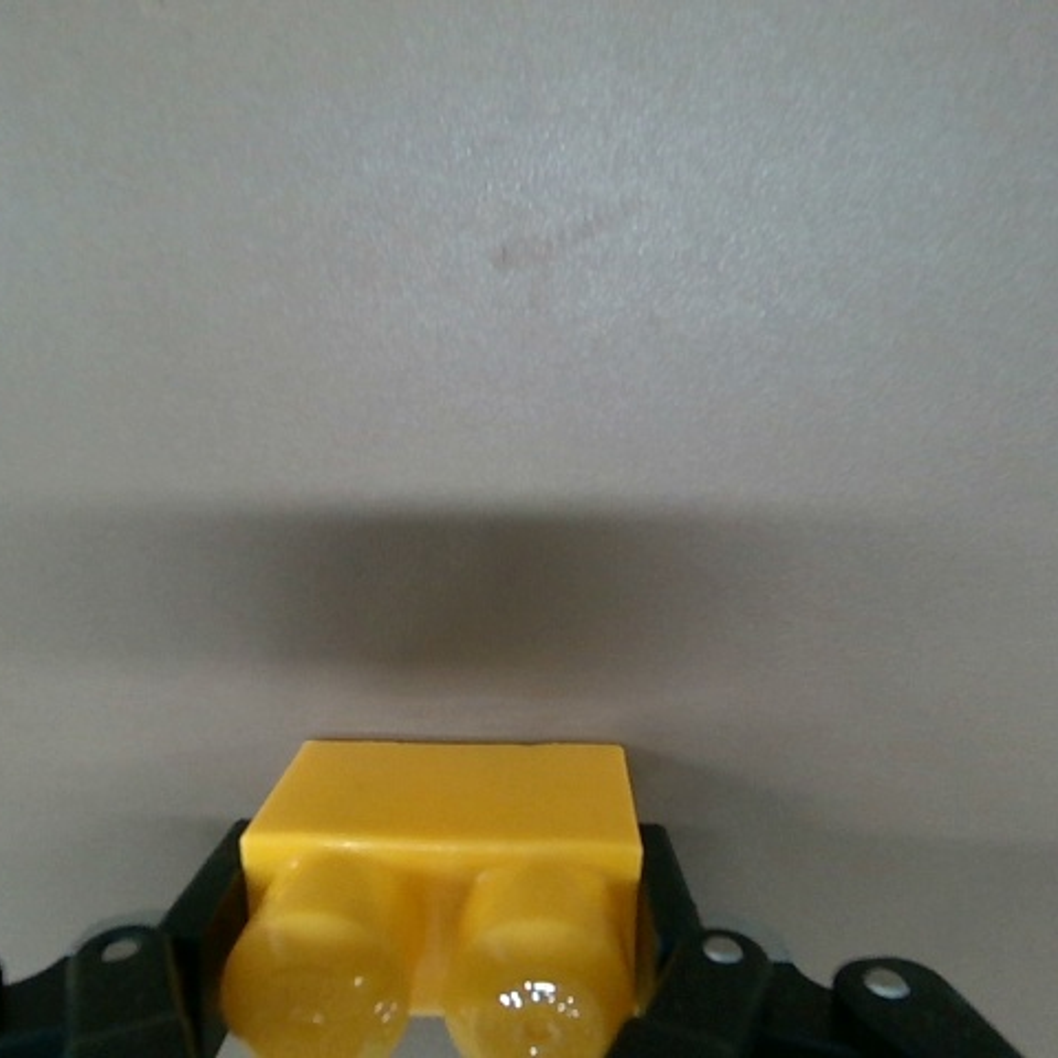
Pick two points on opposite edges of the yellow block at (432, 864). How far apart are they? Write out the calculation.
Actual size ≈ 4.5 cm
Edges: (432, 743), (432, 1012)
Apparent size = 1012 - 743 = 269 px
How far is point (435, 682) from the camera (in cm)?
16.5
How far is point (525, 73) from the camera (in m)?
0.146
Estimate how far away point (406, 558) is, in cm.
16.1
